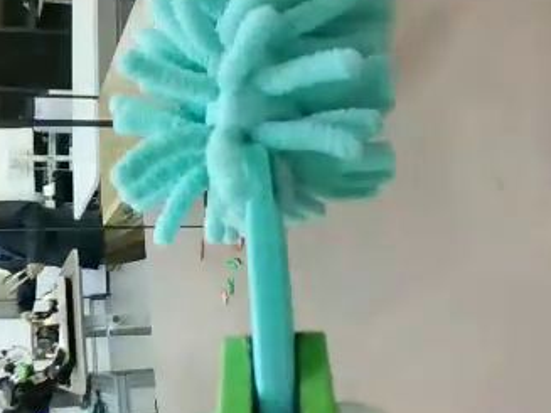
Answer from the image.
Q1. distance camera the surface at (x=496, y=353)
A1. 0.390 m

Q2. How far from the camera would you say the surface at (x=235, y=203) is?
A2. 0.147 m

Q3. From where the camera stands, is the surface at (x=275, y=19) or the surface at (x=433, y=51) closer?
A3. The surface at (x=275, y=19)

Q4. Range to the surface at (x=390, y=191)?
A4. 0.511 m

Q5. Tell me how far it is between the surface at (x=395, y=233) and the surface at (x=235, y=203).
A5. 0.370 m

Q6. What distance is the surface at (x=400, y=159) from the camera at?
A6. 0.497 m

